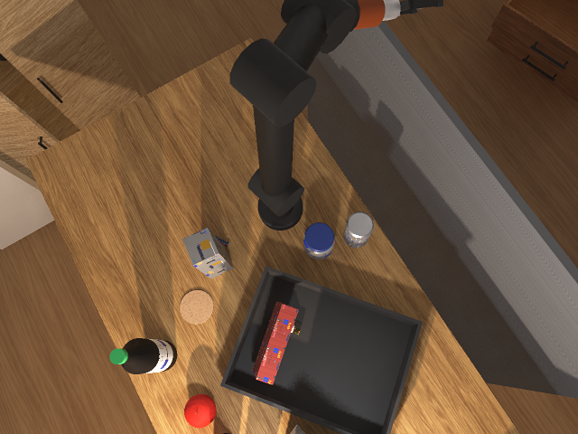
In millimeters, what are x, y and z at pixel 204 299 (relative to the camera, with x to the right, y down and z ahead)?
(-219, 214, 1277)

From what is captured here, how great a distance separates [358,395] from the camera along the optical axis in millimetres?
1199

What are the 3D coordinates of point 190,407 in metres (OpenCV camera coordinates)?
(-0.231, 0.444, 1.151)

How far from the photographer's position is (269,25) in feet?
8.286

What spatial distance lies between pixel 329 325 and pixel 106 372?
1.289 m

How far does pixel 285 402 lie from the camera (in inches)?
47.33

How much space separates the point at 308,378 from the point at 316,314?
0.515ft

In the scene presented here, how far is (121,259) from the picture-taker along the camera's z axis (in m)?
1.320

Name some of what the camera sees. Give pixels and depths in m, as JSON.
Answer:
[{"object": "box", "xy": [207, 253], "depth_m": 1.102}, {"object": "bottle", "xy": [145, 355], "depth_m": 1.044}, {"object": "jar", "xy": [319, 240], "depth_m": 1.205}, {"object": "coaster", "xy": [196, 306], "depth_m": 1.273}]

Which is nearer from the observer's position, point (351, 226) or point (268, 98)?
point (268, 98)

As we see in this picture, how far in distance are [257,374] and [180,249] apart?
16.06 inches

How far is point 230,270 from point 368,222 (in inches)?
15.15

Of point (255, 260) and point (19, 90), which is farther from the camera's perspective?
point (19, 90)

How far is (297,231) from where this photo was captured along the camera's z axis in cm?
131.9

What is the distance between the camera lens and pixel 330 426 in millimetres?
1117

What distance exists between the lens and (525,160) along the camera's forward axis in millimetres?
2270

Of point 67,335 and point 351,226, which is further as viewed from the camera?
point 67,335

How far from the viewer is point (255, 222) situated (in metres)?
1.330
